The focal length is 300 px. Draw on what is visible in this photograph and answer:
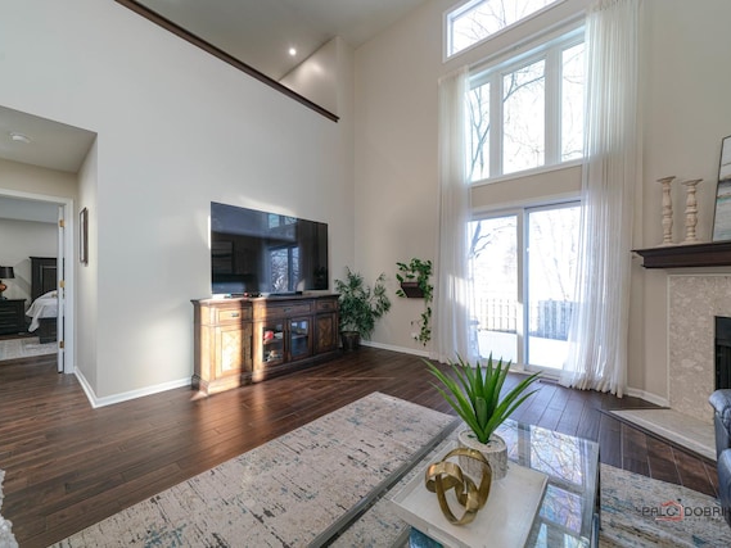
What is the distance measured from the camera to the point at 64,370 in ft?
11.3

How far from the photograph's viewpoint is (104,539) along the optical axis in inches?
49.9

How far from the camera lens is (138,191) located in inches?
109

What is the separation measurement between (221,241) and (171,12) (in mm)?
3939

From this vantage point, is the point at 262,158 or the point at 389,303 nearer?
the point at 262,158

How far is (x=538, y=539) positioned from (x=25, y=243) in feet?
31.5

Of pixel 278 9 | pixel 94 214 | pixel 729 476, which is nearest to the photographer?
pixel 729 476

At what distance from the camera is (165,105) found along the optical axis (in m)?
2.97

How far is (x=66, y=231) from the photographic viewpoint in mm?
3493

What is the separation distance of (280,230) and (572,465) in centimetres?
356

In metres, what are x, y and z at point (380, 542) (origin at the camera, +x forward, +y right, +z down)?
(1.22, 0.06, 1.08)

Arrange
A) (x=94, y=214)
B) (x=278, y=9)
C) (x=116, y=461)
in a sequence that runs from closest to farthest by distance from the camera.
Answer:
1. (x=116, y=461)
2. (x=94, y=214)
3. (x=278, y=9)

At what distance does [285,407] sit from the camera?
2.63 meters

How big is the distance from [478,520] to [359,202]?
15.3ft

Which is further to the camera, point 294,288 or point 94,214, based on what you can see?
point 294,288

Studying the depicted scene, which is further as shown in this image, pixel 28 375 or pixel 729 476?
pixel 28 375

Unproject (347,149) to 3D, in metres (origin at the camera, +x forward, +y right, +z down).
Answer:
(5.10, -0.32, -2.10)

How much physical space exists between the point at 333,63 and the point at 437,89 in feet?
6.38

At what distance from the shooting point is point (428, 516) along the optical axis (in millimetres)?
1006

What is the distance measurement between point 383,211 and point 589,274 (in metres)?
2.79

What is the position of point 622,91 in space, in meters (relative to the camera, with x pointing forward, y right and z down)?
(2.97, 2.43, -1.73)

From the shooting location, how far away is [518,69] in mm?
3734

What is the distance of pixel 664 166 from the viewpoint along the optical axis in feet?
9.28
